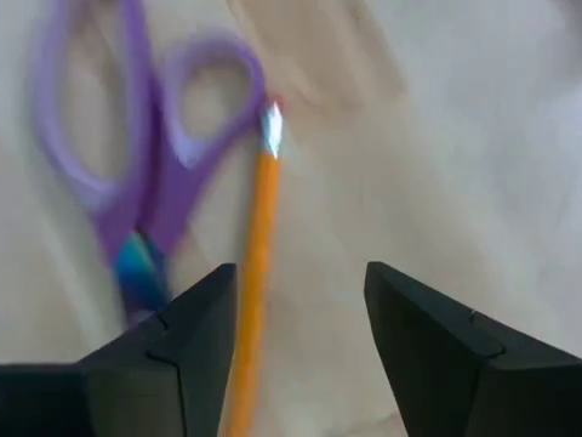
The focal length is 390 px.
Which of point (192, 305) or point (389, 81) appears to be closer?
point (192, 305)

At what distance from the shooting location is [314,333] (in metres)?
0.13

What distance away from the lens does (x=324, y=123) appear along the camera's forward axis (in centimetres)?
13.3

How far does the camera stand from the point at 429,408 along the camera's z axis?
75 millimetres

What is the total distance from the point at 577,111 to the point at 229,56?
11.9cm

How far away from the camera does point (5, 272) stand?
12.6 centimetres

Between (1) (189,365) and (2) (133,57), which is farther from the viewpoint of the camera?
(2) (133,57)

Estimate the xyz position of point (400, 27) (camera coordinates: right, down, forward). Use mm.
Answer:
(37, -66, 136)

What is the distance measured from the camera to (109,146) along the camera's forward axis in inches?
5.13

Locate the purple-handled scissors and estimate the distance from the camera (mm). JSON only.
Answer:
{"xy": [148, 170], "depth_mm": 124}

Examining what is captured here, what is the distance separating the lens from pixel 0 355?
12.4cm

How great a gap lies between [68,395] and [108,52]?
0.426ft

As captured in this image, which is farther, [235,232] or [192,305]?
[235,232]

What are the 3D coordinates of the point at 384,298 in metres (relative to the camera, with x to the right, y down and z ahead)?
(0.022, 0.018, 0.093)

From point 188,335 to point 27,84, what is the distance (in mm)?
119

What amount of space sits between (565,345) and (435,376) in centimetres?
8.5

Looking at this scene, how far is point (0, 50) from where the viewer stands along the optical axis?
13.2 cm

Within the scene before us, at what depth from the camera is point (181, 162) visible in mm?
125
